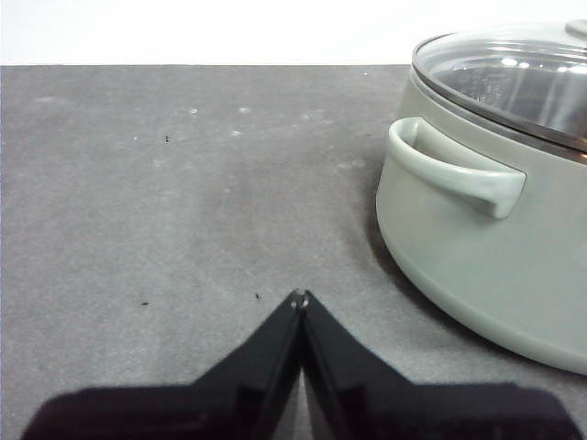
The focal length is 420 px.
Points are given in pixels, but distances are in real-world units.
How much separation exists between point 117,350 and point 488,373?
0.699ft

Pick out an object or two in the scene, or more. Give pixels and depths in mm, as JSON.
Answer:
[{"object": "lid", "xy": [514, 77], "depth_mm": 329}]

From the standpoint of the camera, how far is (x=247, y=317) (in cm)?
26.3

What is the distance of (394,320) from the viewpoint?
26.9cm

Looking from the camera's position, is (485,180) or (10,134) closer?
(485,180)

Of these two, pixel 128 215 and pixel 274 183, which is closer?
pixel 128 215

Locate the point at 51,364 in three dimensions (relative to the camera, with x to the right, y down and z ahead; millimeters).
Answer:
(-136, 79, 228)

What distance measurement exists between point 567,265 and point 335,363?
15.4 centimetres

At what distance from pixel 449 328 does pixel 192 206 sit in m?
0.223

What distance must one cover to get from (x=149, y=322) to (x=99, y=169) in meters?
0.202

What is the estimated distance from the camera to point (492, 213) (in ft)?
0.641

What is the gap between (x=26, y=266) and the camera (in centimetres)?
28.6

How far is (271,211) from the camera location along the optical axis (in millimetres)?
358

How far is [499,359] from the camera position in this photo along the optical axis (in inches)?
9.86

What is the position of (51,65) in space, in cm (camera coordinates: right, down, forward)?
(-36.9, -23.1, 62.1)

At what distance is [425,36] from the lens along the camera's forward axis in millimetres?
754

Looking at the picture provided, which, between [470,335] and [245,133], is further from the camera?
[245,133]

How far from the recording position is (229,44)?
68.1cm
